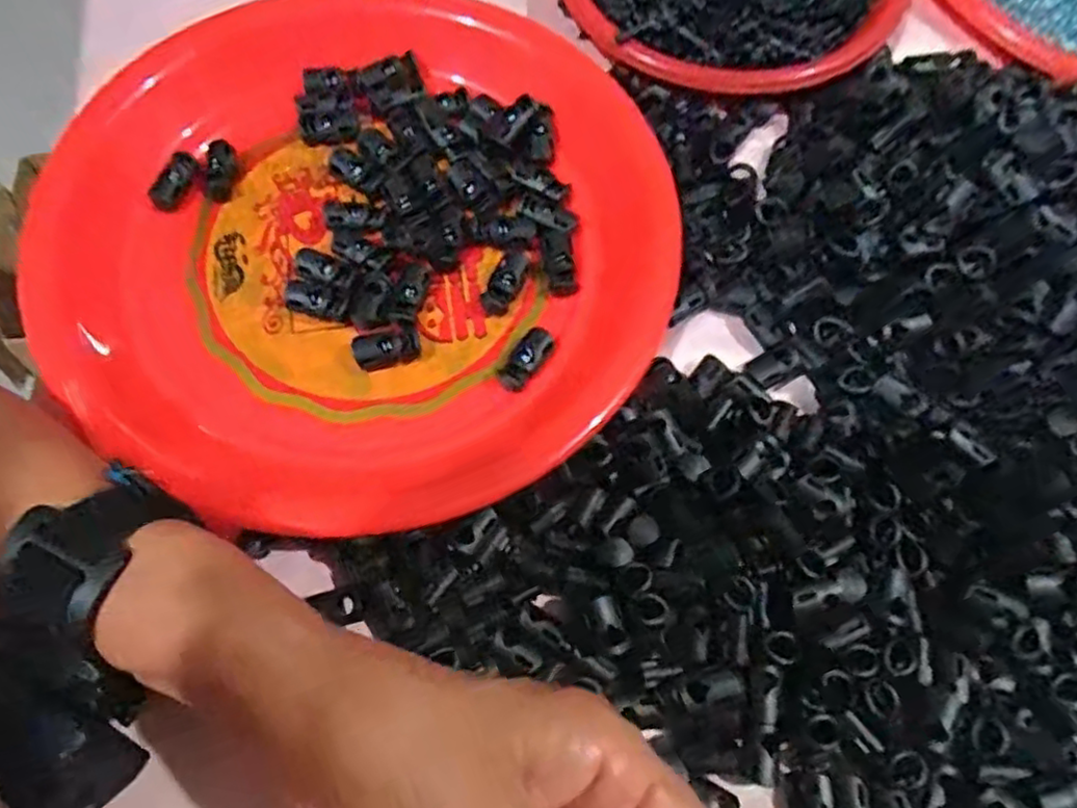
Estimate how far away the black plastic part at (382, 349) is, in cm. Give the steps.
Edge pixels: (353, 357), (420, 339)
Actual size ≈ 2.9 cm
Size in pixels = √((420 - 353)² + (357 - 339)²) = 69 px
Focal length ≈ 690 px
Depth = focal length · actual size / size in pixels = 690 · 2.9 / 69 = 29.0 cm
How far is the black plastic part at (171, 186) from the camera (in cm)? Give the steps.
Edge pixels: (194, 155), (155, 208)
Actual size ≈ 2.9 cm
Size in pixels = √((194 - 155)² + (208 - 155)²) = 66 px
Depth = focal length · actual size / size in pixels = 690 · 2.9 / 66 = 30.3 cm
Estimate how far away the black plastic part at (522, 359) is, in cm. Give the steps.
Edge pixels: (549, 331), (503, 387)
Actual size ≈ 2.9 cm
Size in pixels = √((549 - 503)² + (387 - 331)²) = 72 px
Depth = focal length · actual size / size in pixels = 690 · 2.9 / 72 = 27.8 cm
